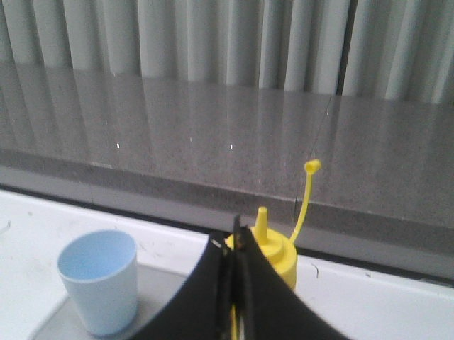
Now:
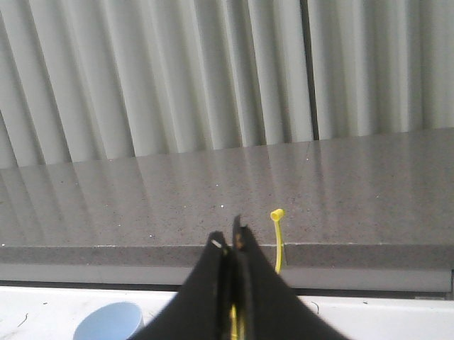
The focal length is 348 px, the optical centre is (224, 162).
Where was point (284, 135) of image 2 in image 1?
[305, 83]
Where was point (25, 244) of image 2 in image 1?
[14, 147]
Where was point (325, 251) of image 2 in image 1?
[339, 215]
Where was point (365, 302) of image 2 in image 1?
[368, 275]
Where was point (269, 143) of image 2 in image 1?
[287, 88]
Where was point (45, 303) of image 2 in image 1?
[30, 214]
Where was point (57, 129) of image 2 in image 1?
[60, 29]
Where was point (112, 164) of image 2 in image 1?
[115, 79]
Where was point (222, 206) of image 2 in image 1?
[231, 146]
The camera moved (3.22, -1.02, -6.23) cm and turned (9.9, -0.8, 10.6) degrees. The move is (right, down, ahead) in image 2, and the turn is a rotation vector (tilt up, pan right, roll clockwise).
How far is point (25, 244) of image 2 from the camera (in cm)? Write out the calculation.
In image 1: (14, 147)
Lens distortion: small
Corrected for the turn = (14, 147) rotated by (-9.9, 0.8, -10.6) degrees = (23, 246)
Shift in x = 23 - 25 = -2 px, too small to triangulate
Estimated depth ≈ 70.6 cm
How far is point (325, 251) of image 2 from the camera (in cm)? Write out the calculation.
In image 1: (339, 215)
Lens distortion: small
Corrected for the turn = (339, 215) rotated by (-9.9, 0.8, -10.6) degrees = (363, 255)
Shift in x = 363 - 325 = 38 px
Pixels from centre = 363 - 224 = 139 px
Depth = (focal length · move right - pixels from centre · move ahead) / shift = (348 · 3.22 - 139 · (-6.23)) / 38 = (1120.56 - (-865.97)) / 38 = 1986.53 / 38 = 52.3 cm
